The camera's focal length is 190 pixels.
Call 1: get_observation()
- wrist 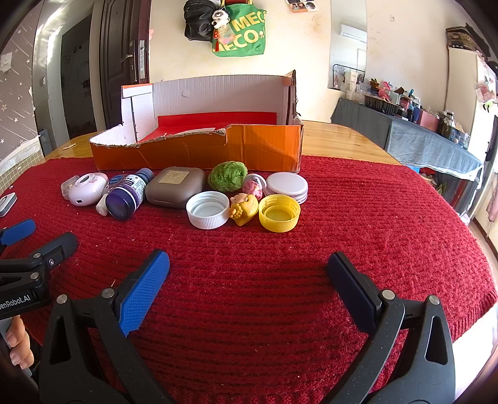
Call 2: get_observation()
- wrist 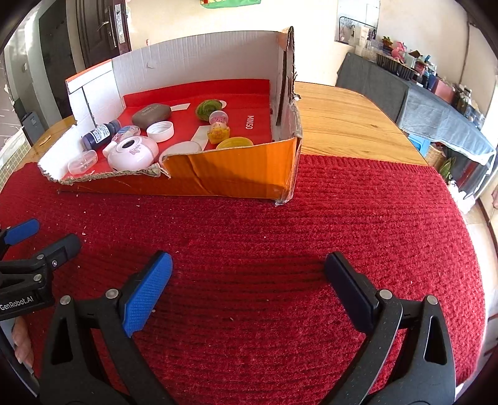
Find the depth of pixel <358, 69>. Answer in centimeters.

Approx. 67.9 cm

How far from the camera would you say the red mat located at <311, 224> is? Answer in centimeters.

Approx. 12.4 cm

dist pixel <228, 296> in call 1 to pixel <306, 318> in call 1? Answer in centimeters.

Approx. 4.4 cm

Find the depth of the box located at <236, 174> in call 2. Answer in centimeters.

Approx. 11.2 cm

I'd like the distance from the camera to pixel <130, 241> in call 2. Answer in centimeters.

Approx. 11.8 cm

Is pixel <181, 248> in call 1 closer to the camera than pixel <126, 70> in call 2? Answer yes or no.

Yes

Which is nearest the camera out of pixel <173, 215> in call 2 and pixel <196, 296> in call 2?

Pixel <196, 296> in call 2

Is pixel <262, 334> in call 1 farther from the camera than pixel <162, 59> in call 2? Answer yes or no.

No

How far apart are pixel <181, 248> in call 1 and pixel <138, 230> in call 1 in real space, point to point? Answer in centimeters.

Approx. 4.5 cm

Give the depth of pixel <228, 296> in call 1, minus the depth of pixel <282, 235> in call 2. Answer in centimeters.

-2.3 cm

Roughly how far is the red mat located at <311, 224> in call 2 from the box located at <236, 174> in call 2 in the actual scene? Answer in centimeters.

Approx. 6.0 cm

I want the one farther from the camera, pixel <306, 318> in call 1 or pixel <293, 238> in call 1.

Pixel <293, 238> in call 1

